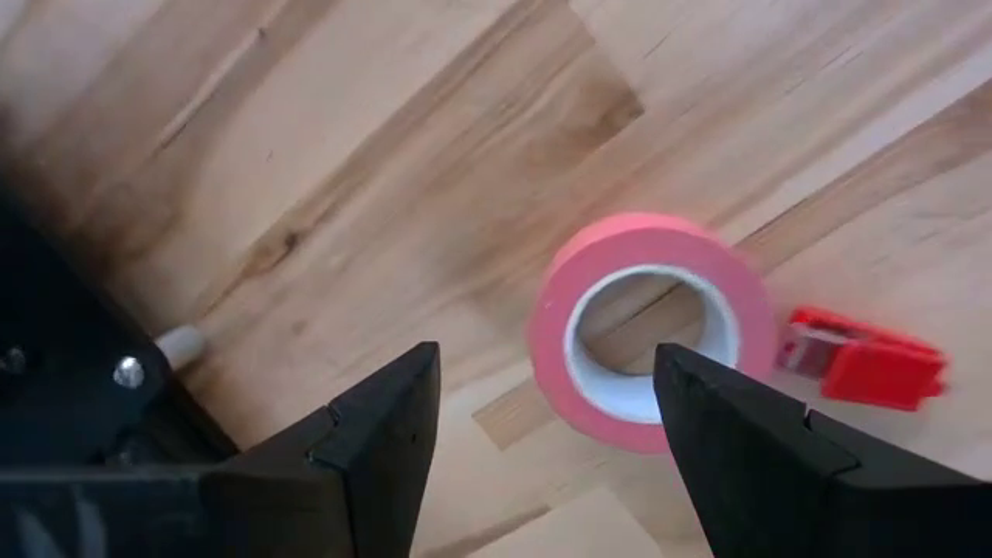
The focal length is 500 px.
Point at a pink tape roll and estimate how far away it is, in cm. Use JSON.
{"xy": [639, 242], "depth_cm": 12.3}
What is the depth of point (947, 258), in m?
0.14
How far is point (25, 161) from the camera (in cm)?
15.8
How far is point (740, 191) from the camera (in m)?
0.14
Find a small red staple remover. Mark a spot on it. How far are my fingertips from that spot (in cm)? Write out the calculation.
Where the fingertips would meet: at (546, 371), depth ≈ 11.0 cm
Small red staple remover: at (876, 366), depth ≈ 13.4 cm
Forward = object depth − fingertip depth = 13.4 − 11.0 = 2.4 cm
Right of the fingertips ≈ 9.1 cm
Down from the fingertips ≈ 0.3 cm
Straight-line distance = √(forward² + right² + down²) = √(2.4² + 9.1² + 0.3²) = 9.4 cm
